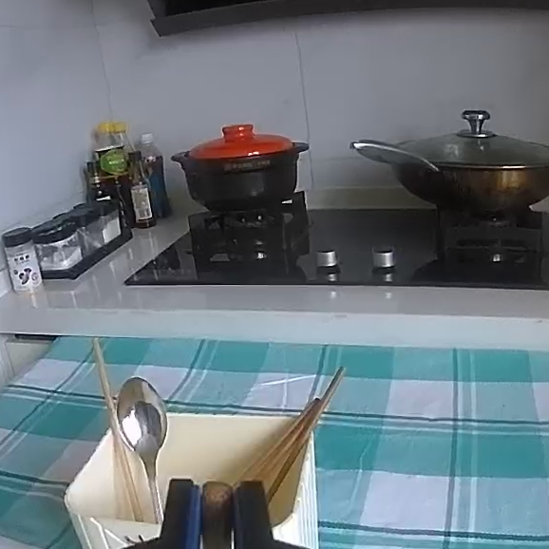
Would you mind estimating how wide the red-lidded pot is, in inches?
Approx. 8.1 inches
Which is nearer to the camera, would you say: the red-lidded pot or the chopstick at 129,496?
The chopstick
